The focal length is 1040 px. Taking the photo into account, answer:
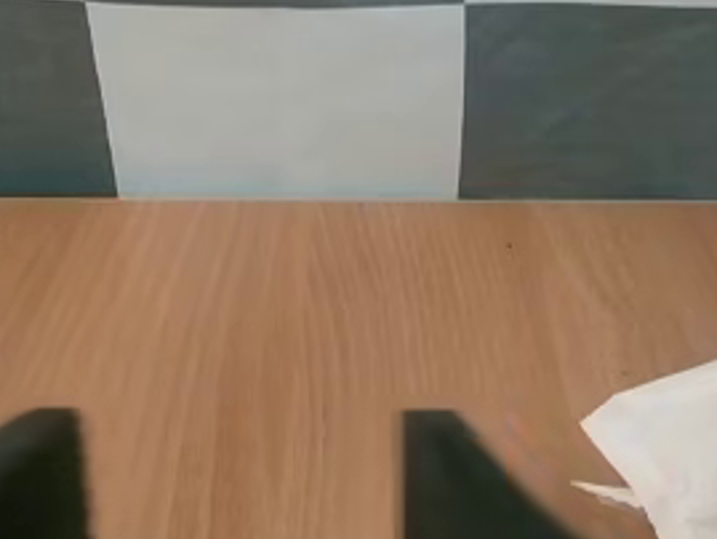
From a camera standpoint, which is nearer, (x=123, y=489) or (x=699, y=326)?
(x=123, y=489)

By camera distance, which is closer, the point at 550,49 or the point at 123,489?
the point at 123,489

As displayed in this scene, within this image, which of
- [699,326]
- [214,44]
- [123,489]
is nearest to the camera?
[123,489]

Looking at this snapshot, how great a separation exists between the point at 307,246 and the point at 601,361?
5.15 inches

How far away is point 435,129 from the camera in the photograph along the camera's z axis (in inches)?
17.45

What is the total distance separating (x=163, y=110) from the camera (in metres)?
0.44

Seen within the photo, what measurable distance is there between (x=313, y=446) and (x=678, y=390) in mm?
128

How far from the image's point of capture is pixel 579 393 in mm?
352

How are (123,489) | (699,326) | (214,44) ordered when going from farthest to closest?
1. (214,44)
2. (699,326)
3. (123,489)

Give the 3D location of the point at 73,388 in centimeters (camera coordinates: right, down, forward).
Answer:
(-9.7, 4.0, 35.9)

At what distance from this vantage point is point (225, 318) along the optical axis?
0.39 m

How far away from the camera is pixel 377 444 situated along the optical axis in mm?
333

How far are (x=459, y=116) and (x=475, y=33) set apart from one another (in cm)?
3.7

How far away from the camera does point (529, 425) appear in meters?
0.34

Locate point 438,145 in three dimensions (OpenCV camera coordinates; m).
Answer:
(0.034, -0.054, 0.446)

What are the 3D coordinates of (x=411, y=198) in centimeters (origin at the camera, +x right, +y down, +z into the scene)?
(2.3, -3.2, 45.8)

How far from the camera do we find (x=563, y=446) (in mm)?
331

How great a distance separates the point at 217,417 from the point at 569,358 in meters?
0.12

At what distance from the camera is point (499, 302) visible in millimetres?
396

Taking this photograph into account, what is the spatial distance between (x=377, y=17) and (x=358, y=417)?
169 mm

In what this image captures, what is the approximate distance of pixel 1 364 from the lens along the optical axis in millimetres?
371

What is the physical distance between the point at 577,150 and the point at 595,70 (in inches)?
1.43
